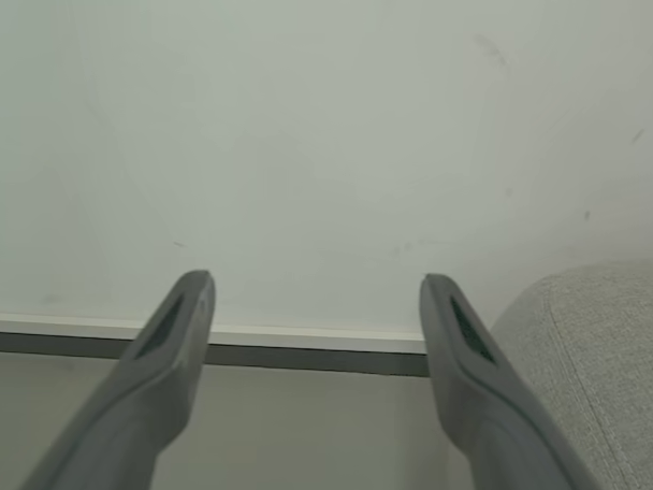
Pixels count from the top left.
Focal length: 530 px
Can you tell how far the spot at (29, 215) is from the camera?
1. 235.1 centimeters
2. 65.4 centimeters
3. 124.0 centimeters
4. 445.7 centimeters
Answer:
2. 65.4 centimeters
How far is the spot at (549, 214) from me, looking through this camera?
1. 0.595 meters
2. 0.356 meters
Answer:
1. 0.595 meters
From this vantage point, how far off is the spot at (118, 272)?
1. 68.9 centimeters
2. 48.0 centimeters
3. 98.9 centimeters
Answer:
1. 68.9 centimeters
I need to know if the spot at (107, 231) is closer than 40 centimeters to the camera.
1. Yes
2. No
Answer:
2. No
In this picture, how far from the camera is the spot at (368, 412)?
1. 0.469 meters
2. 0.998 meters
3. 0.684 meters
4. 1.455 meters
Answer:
3. 0.684 meters
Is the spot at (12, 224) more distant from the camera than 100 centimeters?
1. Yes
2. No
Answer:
2. No
